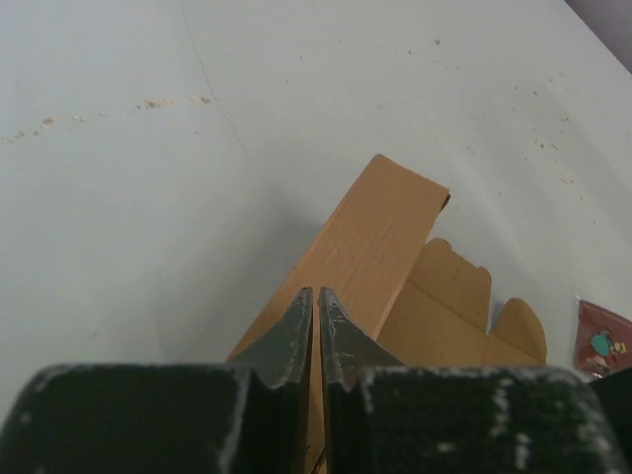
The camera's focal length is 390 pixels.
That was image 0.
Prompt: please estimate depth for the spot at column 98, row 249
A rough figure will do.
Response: 25 cm

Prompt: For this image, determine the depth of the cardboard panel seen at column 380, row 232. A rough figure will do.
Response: 19 cm

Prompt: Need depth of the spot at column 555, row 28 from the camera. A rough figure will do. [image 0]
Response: 62 cm

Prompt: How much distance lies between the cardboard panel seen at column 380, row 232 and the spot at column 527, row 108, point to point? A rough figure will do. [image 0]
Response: 41 cm

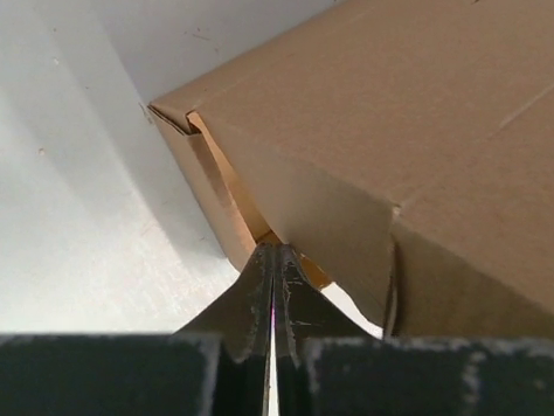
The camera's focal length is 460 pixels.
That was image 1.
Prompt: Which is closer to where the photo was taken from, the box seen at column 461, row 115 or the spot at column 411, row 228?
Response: the spot at column 411, row 228

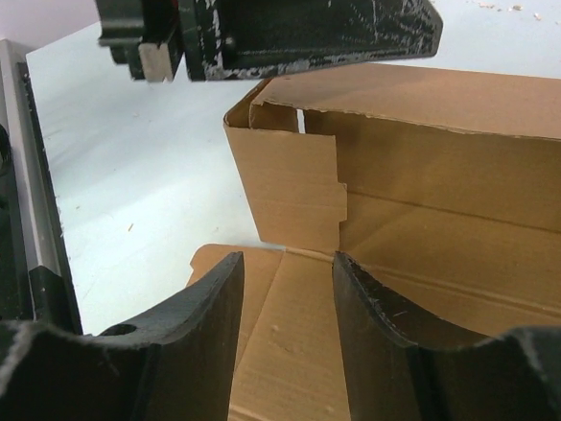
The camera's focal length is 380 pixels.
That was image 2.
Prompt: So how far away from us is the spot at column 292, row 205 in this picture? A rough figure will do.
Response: 19 cm

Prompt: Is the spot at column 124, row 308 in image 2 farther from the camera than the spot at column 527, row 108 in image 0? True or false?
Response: false

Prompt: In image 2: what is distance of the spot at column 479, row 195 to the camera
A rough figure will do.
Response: 20 cm

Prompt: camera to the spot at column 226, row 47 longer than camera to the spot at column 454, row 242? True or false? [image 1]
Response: true

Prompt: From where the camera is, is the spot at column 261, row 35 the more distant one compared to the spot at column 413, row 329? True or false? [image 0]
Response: true

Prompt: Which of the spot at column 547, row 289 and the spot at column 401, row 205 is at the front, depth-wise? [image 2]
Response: the spot at column 547, row 289

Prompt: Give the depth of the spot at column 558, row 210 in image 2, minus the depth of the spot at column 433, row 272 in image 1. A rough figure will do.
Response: 12 cm

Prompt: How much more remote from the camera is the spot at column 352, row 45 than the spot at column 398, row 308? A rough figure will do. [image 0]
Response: 15 cm

